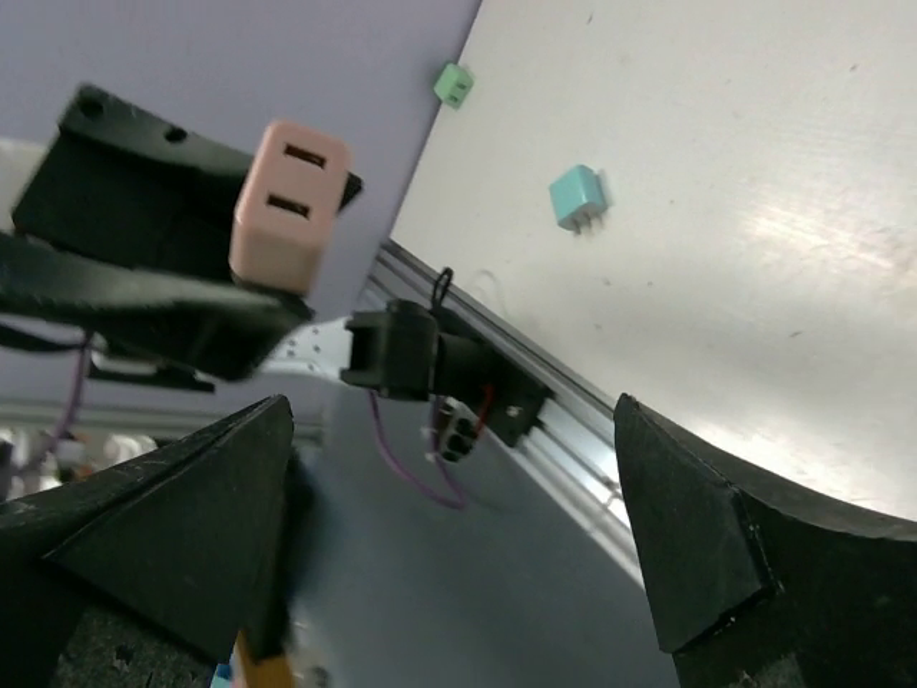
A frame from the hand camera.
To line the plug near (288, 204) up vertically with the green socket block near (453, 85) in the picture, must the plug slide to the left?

no

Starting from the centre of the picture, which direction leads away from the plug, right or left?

right

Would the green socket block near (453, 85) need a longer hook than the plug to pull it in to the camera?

yes

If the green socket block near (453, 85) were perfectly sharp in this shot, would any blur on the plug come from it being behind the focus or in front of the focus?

in front of the focus

